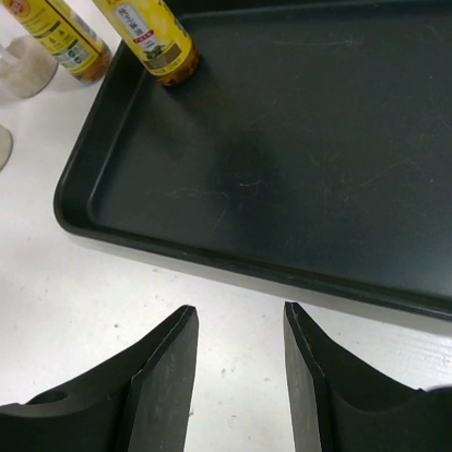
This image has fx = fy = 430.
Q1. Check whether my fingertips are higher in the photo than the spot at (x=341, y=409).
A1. yes

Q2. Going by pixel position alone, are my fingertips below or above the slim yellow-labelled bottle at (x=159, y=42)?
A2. below

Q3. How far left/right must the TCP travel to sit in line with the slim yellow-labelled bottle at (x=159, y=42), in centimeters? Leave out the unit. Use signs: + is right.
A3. -6.5

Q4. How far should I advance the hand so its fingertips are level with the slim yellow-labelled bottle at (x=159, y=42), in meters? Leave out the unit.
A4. 0.254

